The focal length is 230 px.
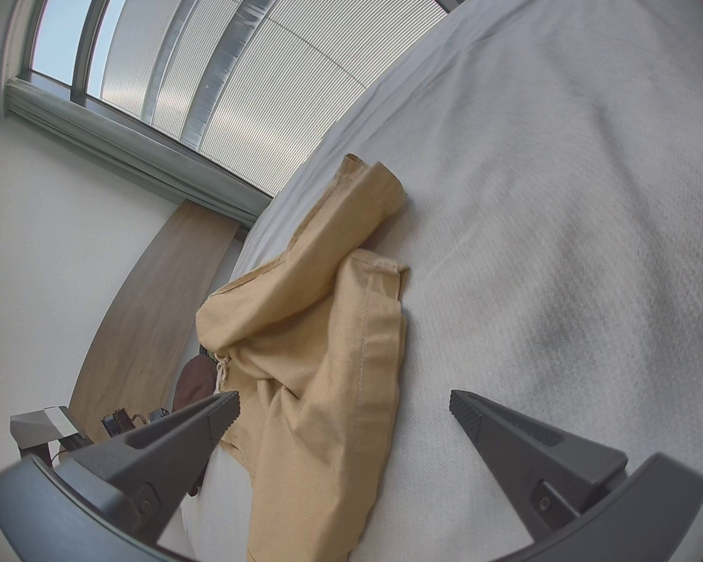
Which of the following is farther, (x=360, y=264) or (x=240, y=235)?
(x=240, y=235)

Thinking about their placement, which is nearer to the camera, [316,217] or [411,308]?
[411,308]

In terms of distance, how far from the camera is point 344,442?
9.7cm

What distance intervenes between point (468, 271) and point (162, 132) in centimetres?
166.6

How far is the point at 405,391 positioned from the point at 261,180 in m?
1.45

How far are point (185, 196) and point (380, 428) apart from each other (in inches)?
60.25

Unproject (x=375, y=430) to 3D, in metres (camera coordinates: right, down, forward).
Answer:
(0.012, 0.075, 0.101)

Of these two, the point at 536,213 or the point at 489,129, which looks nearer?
the point at 536,213

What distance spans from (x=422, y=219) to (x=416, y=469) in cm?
15.2

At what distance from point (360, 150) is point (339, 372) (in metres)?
0.36

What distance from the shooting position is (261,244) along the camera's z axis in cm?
71.5

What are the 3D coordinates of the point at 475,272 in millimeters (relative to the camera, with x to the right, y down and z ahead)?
(63, -5, 108)

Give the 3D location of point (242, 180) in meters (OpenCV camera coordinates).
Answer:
(-0.638, -0.593, 1.182)

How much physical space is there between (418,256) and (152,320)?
3.749ft

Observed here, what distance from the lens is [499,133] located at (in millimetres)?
126

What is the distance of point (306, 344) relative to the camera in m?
0.20

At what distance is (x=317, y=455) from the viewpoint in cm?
11.0

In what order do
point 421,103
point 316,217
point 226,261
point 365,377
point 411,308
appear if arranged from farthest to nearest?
point 226,261 → point 316,217 → point 421,103 → point 411,308 → point 365,377

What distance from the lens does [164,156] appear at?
896mm

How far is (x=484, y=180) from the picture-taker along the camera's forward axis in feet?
0.41

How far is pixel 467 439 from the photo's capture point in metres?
0.08

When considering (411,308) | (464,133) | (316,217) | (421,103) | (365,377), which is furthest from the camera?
(316,217)

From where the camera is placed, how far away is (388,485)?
90 mm
